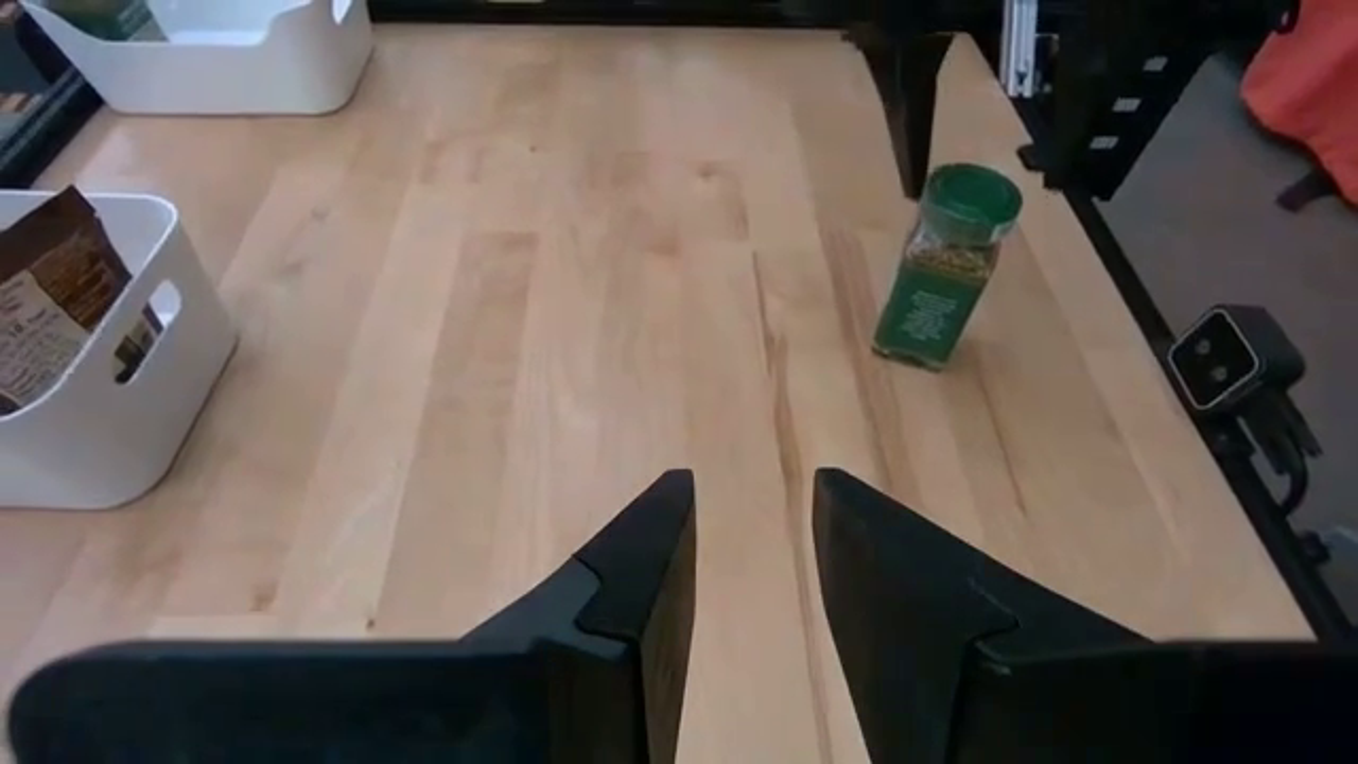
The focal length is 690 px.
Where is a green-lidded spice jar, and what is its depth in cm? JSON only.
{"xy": [972, 200], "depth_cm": 31.8}
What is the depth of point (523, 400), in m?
0.370
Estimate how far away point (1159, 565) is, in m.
0.324
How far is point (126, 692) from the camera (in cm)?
3.5
